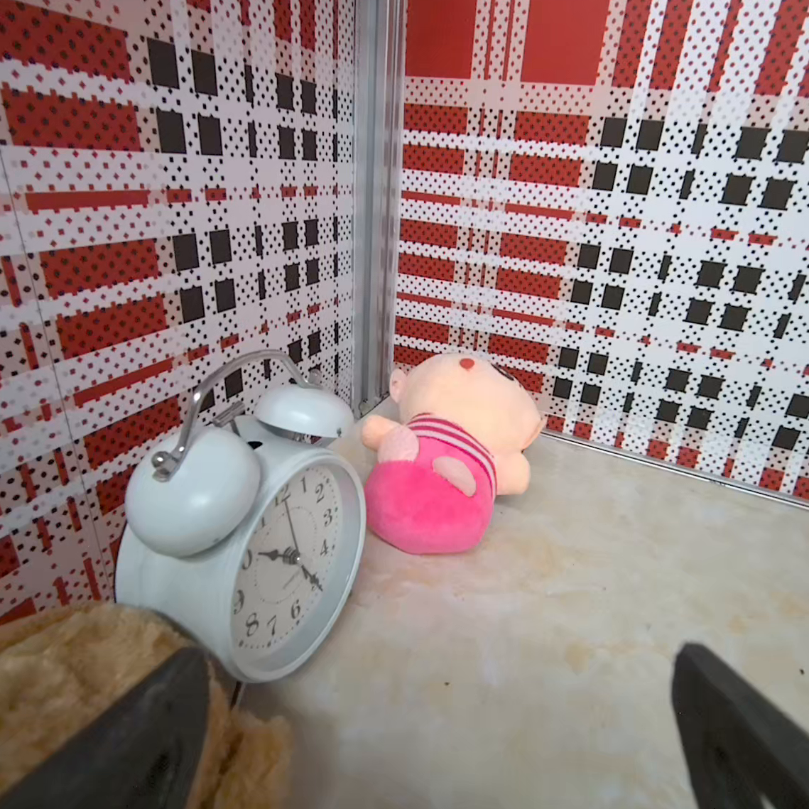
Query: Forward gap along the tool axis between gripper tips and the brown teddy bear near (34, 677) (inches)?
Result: Approx. 1.1 in
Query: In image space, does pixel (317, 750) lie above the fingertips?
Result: No
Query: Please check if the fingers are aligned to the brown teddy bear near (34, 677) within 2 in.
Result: No
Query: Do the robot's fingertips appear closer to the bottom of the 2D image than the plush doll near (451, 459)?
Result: Yes
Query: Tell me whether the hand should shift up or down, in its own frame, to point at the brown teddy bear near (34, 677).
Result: Down
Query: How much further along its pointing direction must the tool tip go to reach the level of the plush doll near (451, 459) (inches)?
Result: Approx. 7.6 in
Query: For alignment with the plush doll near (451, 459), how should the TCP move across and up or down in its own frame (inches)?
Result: Right by 0.4 in, down by 3.2 in
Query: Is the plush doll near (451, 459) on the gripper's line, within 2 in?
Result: No
